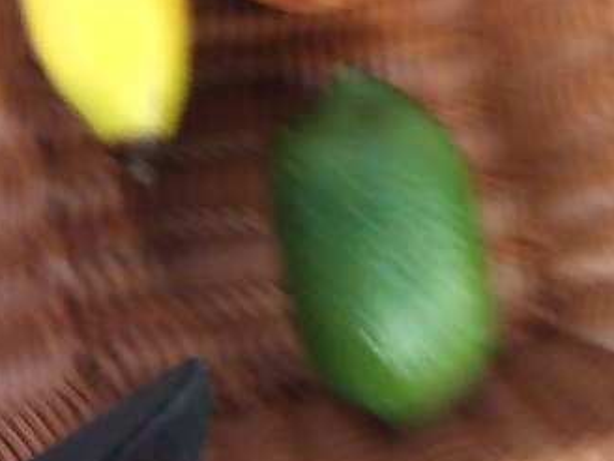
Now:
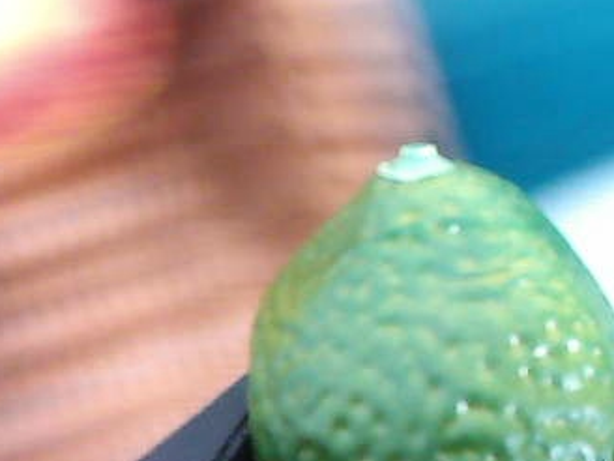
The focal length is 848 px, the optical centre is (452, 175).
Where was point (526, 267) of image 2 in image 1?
moved
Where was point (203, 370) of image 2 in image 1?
hidden
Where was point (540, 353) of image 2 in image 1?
moved
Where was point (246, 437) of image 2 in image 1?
on the gripper
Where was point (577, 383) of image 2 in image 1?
moved
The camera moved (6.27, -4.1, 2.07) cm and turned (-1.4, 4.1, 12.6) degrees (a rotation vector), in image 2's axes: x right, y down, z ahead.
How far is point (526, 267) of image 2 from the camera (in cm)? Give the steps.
Match in image 1: it moved, so can't triangulate
Depth by eye ≈ 9.2 cm
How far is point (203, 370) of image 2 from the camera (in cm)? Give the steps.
Match in image 1: hidden, so can't triangulate
Depth by eye ≈ 23.9 cm
